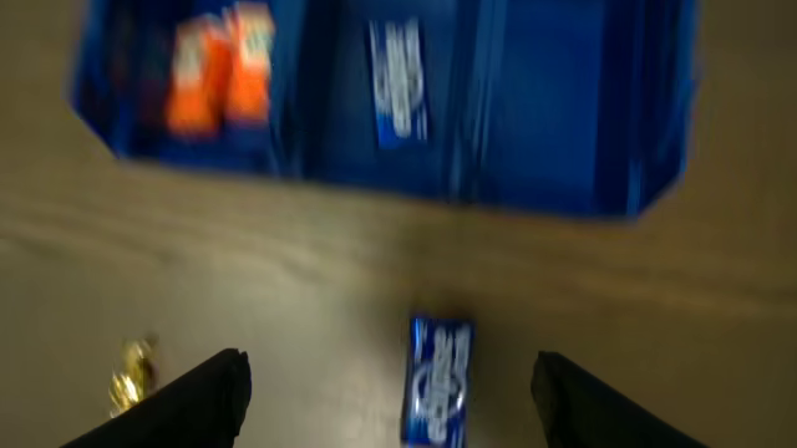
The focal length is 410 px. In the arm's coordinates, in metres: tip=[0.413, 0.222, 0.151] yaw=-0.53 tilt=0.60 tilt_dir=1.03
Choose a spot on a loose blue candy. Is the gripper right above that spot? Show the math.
Loose blue candy: at (438, 378)
Spot straight below the gripper: (396, 302)
Error right in the image ≈ 0.025 m
Error up in the image ≈ -0.040 m
Image right, in the arm's axes = (cos(yaw), sin(yaw)) = (cos(-0.53), sin(-0.53)) = (0.863, -0.506)
Image up, in the arm's axes = (-sin(yaw), cos(yaw)) = (0.506, 0.863)
Move = error right × image right + error up × image up = 0.025 × (0.863, -0.506) + (-0.040) × (0.506, 0.863) = (0.001, -0.047) m
Goal = tip + move = (0.413, 0.222) + (0.001, -0.047) = (0.414, 0.175) m
Length of the move = √(0.001² + (-0.047)²) = 0.047 m
Lined up (within 0.02 m)? 0.047 ≥ 0.02, so no
